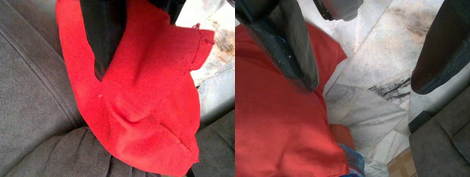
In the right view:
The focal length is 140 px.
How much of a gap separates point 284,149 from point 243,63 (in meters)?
0.21

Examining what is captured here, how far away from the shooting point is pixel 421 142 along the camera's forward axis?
67.9 centimetres

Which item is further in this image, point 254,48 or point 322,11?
point 254,48

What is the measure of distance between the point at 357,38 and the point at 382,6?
0.14 m

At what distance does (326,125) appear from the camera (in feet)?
1.12

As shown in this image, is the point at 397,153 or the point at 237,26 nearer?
the point at 237,26

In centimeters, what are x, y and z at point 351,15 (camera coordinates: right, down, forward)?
(-0.4, -15.0, 28.8)

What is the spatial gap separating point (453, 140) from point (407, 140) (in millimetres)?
365

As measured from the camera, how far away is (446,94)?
742mm

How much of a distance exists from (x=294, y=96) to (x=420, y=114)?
69.3 cm

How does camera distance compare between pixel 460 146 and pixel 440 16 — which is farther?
pixel 460 146

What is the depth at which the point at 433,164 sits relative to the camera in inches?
22.89

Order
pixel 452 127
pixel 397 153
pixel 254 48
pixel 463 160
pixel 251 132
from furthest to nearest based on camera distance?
pixel 397 153, pixel 452 127, pixel 463 160, pixel 254 48, pixel 251 132

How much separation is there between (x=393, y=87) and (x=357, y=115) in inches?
9.41

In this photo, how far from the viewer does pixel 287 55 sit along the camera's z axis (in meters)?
0.06

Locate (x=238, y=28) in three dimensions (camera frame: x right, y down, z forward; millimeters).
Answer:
(-329, -176, 407)

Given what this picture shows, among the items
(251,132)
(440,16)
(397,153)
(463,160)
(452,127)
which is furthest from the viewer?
(397,153)

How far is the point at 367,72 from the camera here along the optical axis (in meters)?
0.65

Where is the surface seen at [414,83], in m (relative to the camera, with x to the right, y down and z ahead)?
(0.042, -0.005, 0.098)

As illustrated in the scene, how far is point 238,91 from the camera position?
0.839 ft

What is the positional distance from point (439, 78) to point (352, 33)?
0.54 meters

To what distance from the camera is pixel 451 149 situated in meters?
0.55

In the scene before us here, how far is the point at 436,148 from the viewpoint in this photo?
1.976 feet
